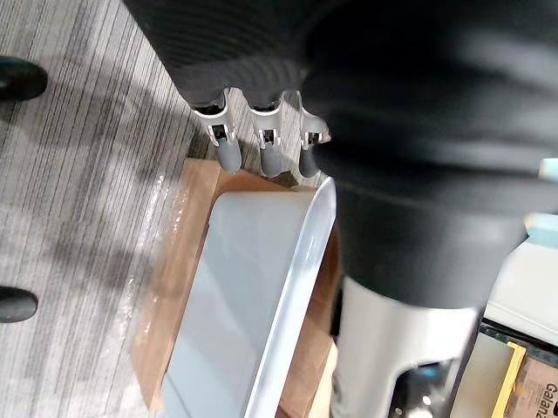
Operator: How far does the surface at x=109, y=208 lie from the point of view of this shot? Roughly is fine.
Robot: 53 cm
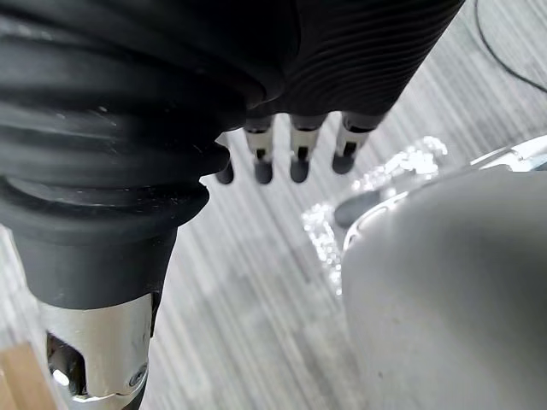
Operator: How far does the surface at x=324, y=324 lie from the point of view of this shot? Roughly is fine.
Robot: 58 cm
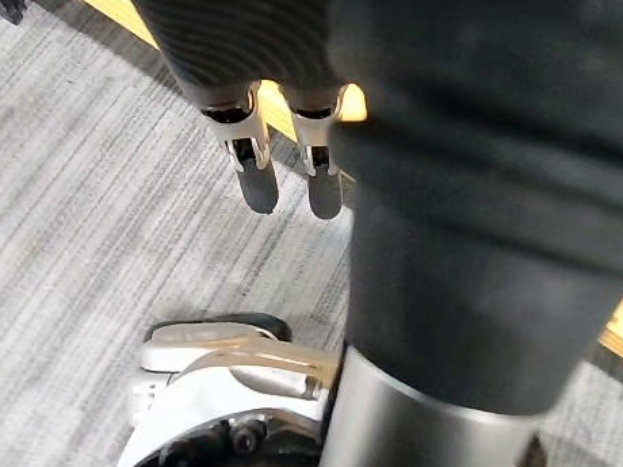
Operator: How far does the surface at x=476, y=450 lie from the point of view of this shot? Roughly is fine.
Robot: 5 cm
